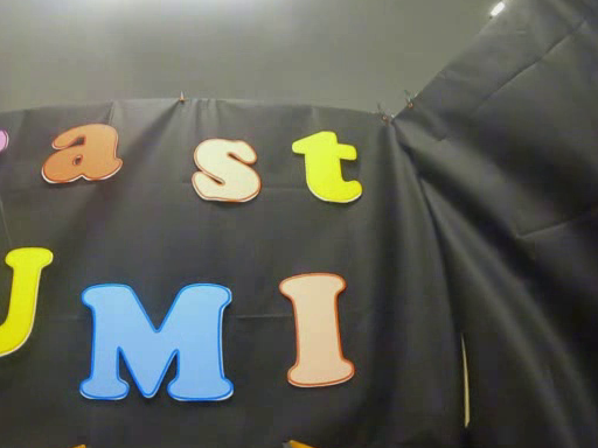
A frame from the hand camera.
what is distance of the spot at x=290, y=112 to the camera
about 1184 mm
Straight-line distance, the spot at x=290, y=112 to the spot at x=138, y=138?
about 488 mm
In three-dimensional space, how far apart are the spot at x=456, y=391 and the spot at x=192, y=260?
about 777 mm
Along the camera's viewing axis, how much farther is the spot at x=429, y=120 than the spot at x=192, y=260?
about 295 mm
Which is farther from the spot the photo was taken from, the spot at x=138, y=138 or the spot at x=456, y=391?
the spot at x=138, y=138
